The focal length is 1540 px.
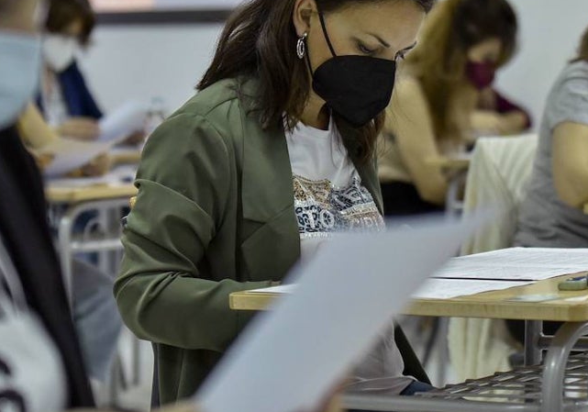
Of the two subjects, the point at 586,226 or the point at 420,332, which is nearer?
the point at 586,226

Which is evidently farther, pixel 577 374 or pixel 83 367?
pixel 577 374

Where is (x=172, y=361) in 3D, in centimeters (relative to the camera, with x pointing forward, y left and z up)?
(218, 17, -22)

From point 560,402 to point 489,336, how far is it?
1174mm

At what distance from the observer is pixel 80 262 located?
4.35 meters

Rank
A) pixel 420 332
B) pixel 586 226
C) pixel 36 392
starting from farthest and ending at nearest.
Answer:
pixel 420 332
pixel 586 226
pixel 36 392

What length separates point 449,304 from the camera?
1.96m

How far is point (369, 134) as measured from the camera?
2.40 metres

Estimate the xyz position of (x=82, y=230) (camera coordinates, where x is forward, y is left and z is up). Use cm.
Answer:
(501, 69, -8)

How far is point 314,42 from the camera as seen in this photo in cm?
233

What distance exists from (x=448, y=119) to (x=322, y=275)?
422 cm

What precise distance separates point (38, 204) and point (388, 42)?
1.11 m

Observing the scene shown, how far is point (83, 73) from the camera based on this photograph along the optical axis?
616 cm

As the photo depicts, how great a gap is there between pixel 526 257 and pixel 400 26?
46cm

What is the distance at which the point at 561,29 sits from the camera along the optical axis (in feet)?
19.3

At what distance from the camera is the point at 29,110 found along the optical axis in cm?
455

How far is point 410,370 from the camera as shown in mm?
2371

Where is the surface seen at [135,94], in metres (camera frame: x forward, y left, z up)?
(6.71, 0.69, 0.49)

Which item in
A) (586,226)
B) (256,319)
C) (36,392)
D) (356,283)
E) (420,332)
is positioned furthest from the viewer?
(420,332)

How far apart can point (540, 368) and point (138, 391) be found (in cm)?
280

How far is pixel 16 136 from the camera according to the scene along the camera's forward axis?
4.48 feet

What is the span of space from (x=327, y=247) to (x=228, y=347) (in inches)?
45.5

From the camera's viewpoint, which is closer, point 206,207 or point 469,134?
point 206,207
